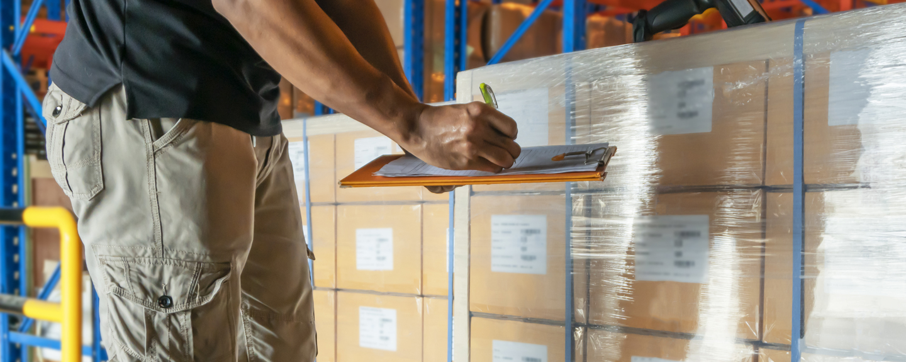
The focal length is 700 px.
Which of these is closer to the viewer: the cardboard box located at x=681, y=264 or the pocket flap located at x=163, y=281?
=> The pocket flap, I think.
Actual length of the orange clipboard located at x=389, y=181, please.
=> 32.5 centimetres end to end.
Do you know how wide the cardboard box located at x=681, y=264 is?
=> 24.8 centimetres or so.
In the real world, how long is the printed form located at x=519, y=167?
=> close to 29.3 centimetres
